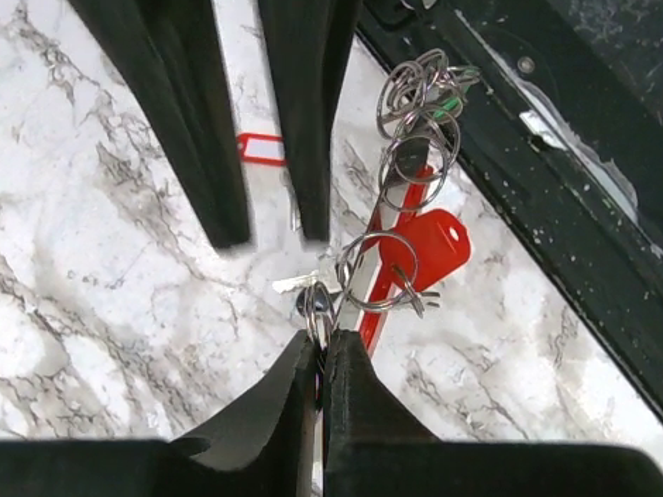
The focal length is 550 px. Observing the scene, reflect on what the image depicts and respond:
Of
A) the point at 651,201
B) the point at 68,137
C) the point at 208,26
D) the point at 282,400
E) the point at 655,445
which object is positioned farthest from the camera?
the point at 68,137

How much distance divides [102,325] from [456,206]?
261 mm

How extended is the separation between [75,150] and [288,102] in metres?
0.38

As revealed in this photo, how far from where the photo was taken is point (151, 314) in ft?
1.27

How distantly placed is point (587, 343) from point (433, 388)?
0.11 m

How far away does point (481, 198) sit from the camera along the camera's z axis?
0.38 meters

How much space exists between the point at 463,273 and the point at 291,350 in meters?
0.27

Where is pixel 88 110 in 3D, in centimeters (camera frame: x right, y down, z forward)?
(-18.5, -10.4, 43.3)

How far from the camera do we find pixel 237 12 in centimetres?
44.0

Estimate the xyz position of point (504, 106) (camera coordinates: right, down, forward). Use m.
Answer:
(0.125, -0.102, 0.400)

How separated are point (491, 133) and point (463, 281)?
0.362ft

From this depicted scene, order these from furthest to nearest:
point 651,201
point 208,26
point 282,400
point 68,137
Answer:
point 68,137 > point 651,201 > point 208,26 > point 282,400

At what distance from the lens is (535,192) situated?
38.2 cm

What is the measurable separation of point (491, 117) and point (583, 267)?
0.407 ft

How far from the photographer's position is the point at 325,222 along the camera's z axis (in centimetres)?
11.8

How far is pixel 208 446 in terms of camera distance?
7.2 cm

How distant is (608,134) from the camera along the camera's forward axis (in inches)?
15.11

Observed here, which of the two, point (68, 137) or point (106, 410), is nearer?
point (106, 410)

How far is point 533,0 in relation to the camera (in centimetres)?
41.5

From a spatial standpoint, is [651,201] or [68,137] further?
[68,137]

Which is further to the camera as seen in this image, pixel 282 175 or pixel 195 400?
pixel 282 175

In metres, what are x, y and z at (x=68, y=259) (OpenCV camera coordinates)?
(-0.190, 0.008, 0.405)

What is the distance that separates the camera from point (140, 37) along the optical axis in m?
0.09
